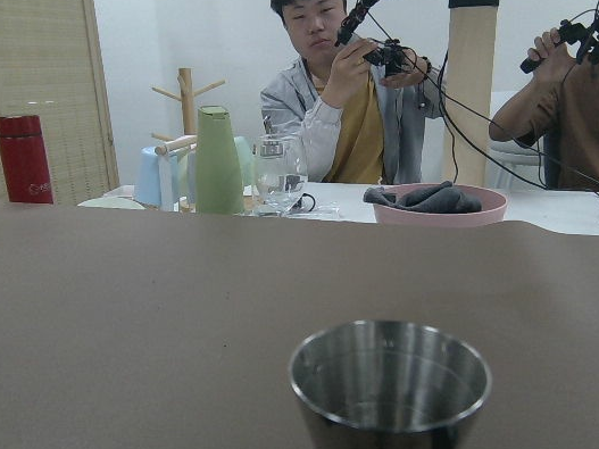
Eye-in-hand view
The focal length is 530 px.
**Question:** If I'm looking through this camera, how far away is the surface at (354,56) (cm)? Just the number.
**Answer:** 126.3

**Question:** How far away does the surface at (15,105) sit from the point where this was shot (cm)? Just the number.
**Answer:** 161.7

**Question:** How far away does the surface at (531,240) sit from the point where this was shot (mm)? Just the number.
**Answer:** 554

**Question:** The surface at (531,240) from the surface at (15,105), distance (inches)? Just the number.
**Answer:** 62.0

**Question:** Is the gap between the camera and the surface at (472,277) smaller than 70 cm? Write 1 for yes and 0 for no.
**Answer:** 1

